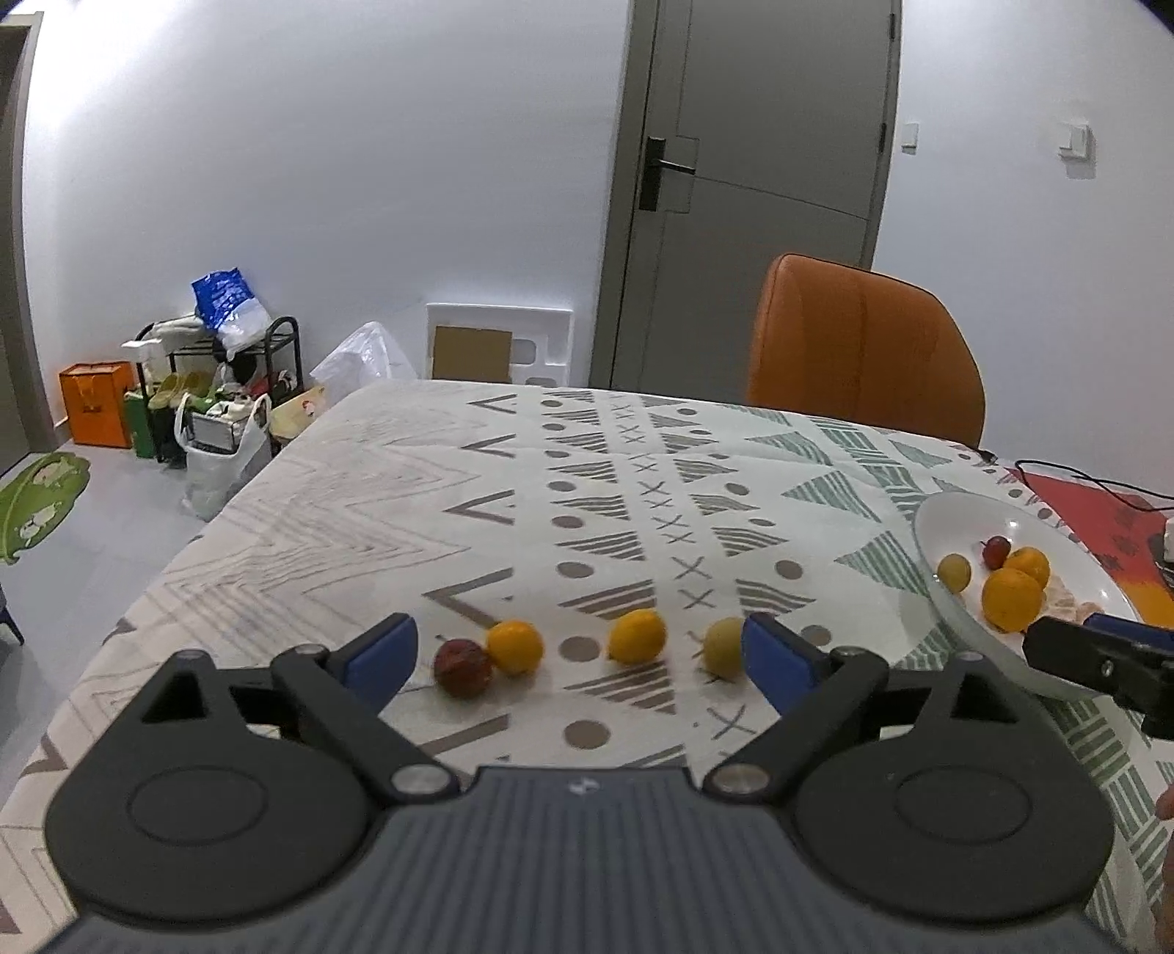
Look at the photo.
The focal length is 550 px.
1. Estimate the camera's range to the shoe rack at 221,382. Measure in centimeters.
149.2 centimeters
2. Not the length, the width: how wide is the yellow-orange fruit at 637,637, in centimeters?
2.7 centimeters
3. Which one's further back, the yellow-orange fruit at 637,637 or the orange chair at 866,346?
the orange chair
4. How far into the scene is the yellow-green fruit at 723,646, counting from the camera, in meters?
0.230 meters
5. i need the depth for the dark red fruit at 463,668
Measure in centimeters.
20.6 centimeters
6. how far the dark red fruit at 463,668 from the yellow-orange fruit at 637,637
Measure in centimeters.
7.6 centimeters
